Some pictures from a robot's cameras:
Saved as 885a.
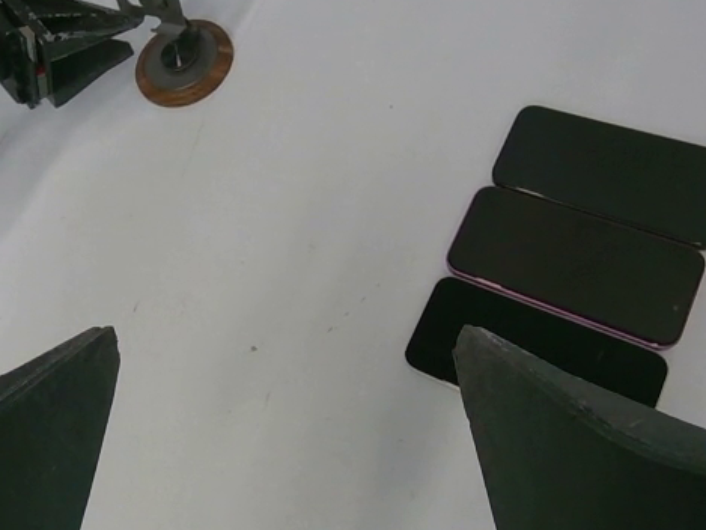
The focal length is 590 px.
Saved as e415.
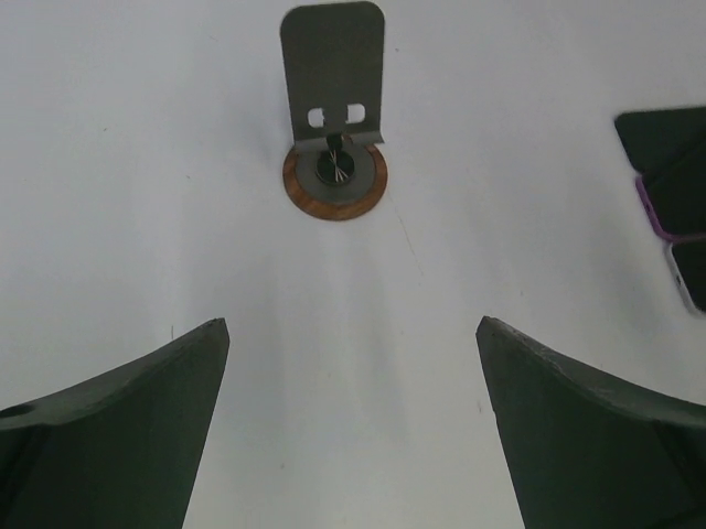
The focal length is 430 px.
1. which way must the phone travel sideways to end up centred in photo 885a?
Left
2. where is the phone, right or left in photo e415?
Right
